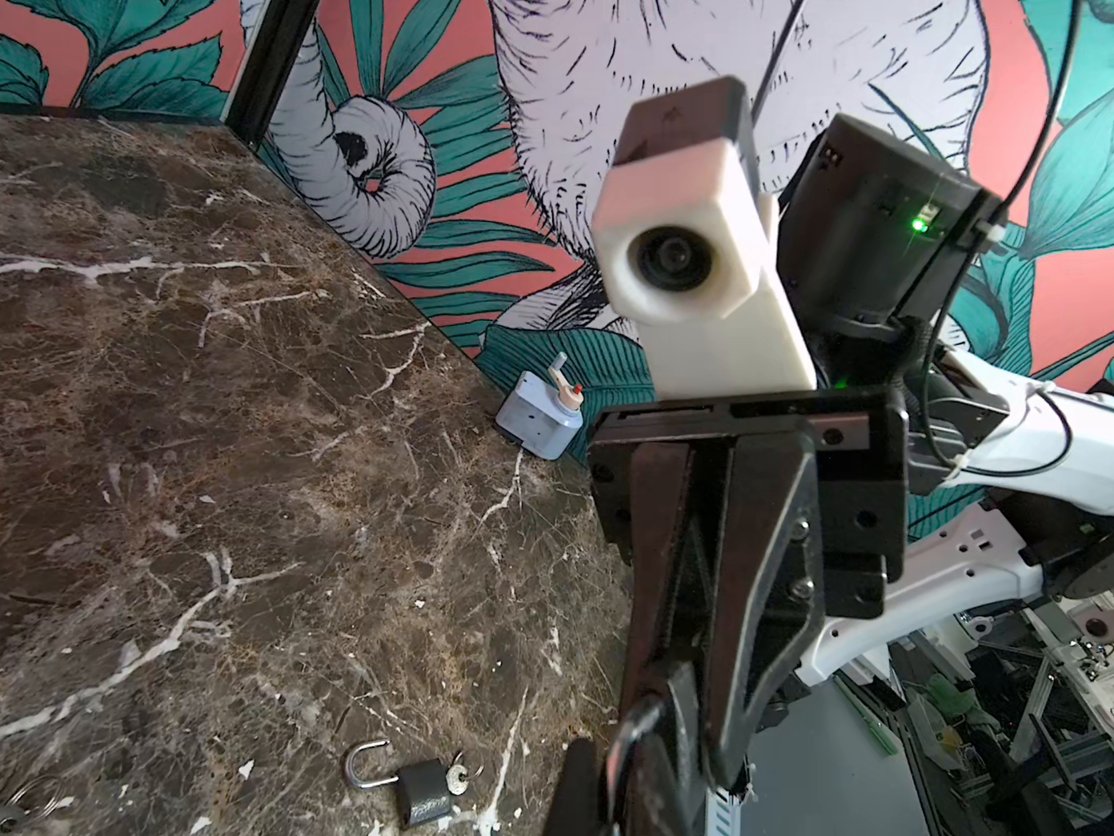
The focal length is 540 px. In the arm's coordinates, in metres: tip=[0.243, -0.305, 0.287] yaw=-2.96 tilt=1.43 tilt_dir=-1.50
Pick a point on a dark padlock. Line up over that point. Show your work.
Dark padlock: at (422, 789)
Where the gripper would land: (607, 768)
Offset right in the image ≈ 0.075 m (measured parallel to the ground, though from here the point appears left of the landing spot)
Offset up in the image ≈ 0.109 m (measured parallel to the ground, though from here the point appears below the landing spot)
Image right, in the arm's axes = (cos(yaw), sin(yaw)) = (cos(-2.96), sin(-2.96)) = (-0.984, -0.181)
Image up, in the arm's axes = (-sin(yaw), cos(yaw)) = (0.181, -0.984)
Move = offset right × image right + offset up × image up = 0.075 × (-0.984, -0.181) + 0.109 × (0.181, -0.984) = (-0.054, -0.121) m
Goal = tip + move = (0.243, -0.305) + (-0.054, -0.121) = (0.189, -0.426) m
Length of the move = √((-0.054)² + (-0.121)²) = 0.133 m
Lined up already (within 0.02 m)? 0.133 ≥ 0.02, so no
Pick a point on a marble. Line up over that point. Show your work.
Marble: at (219, 548)
Where the gripper would land: (607, 768)
Offset right in the image ≈ -0.093 m
Offset up in the image ≈ 0.203 m
Image right, in the arm's axes = (cos(yaw), sin(yaw)) = (cos(-2.96), sin(-2.96)) = (-0.984, -0.181)
Image up, in the arm's axes = (-sin(yaw), cos(yaw)) = (0.181, -0.984)
Move = offset right × image right + offset up × image up = -0.093 × (-0.984, -0.181) + 0.203 × (0.181, -0.984) = (0.128, -0.183) m
Goal = tip + move = (0.243, -0.305) + (0.128, -0.183) = (0.371, -0.488) m
Length of the move = √(0.128² + (-0.183)²) = 0.223 m
Lined up already (within 0.02 m)? 0.223 ≥ 0.02, so no
